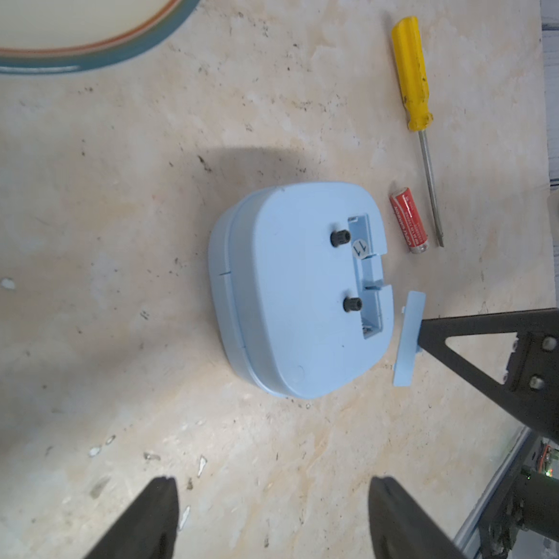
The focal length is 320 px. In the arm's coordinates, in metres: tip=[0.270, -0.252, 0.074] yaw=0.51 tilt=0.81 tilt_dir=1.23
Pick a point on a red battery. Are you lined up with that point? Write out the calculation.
Red battery: pixel (401, 200)
Going straight down, the gripper lands at: (180, 429)
Error right in the picture ≈ 0.156 m
Error up in the picture ≈ 0.123 m
Picture right, in the arm's axes = (cos(yaw), sin(yaw)) = (cos(0.51), sin(0.51)) = (0.873, 0.488)
Picture up, in the arm's axes = (-sin(yaw), cos(yaw)) = (-0.488, 0.873)
Move = error right · picture right + error up · picture up = 0.156 · (0.873, 0.488) + 0.123 · (-0.488, 0.873) = (0.076, 0.184) m
New position = tip + move = (0.270, -0.252) + (0.076, 0.184) = (0.346, -0.068) m
Length of the move = √(0.076² + 0.184²) = 0.199 m
Lined up (within 0.02 m)? 0.199 ≥ 0.02, so no
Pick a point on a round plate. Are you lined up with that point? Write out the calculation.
Round plate: pixel (5, 37)
Going straight down, the gripper lands at: (180, 429)
Error right in the picture ≈ -0.062 m
Error up in the picture ≈ 0.123 m
Picture right, in the arm's axes = (cos(yaw), sin(yaw)) = (cos(0.51), sin(0.51)) = (0.873, 0.488)
Picture up, in the arm's axes = (-sin(yaw), cos(yaw)) = (-0.488, 0.873)
Move = error right · picture right + error up · picture up = -0.062 · (0.873, 0.488) + 0.123 · (-0.488, 0.873) = (-0.114, 0.077) m
New position = tip + move = (0.270, -0.252) + (-0.114, 0.077) = (0.156, -0.175) m
Length of the move = √((-0.114)² + 0.077²) = 0.138 m
Lined up (within 0.02 m)? 0.138 ≥ 0.02, so no
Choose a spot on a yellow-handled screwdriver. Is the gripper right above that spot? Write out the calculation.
Yellow-handled screwdriver: pixel (407, 40)
Going straight down, the gripper lands at: (180, 429)
Error right in the picture ≈ 0.156 m
Error up in the picture ≈ 0.227 m
Picture right, in the arm's axes = (cos(yaw), sin(yaw)) = (cos(0.51), sin(0.51)) = (0.873, 0.488)
Picture up, in the arm's axes = (-sin(yaw), cos(yaw)) = (-0.488, 0.873)
Move = error right · picture right + error up · picture up = 0.156 · (0.873, 0.488) + 0.227 · (-0.488, 0.873) = (0.025, 0.274) m
New position = tip + move = (0.270, -0.252) + (0.025, 0.274) = (0.295, 0.022) m
Length of the move = √(0.025² + 0.274²) = 0.275 m
Lined up (within 0.02 m)? 0.275 ≥ 0.02, so no
